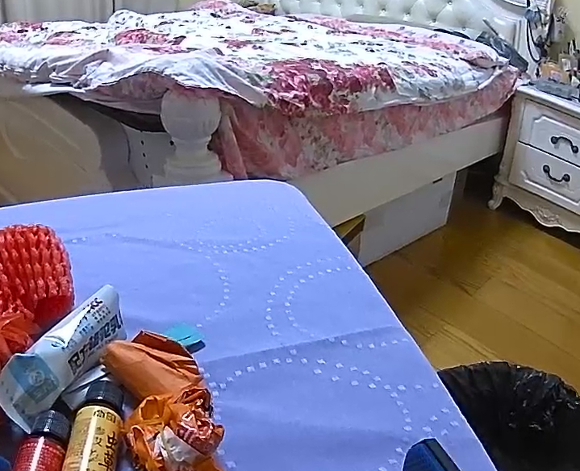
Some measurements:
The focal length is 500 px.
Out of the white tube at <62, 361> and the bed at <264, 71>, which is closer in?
The white tube.

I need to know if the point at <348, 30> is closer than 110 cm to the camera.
No.

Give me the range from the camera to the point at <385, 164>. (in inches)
Around 50.5 in.

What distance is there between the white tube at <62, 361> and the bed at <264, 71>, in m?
Around 0.755 m.

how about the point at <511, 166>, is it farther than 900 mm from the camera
Yes.

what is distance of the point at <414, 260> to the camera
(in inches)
Around 62.6 in.

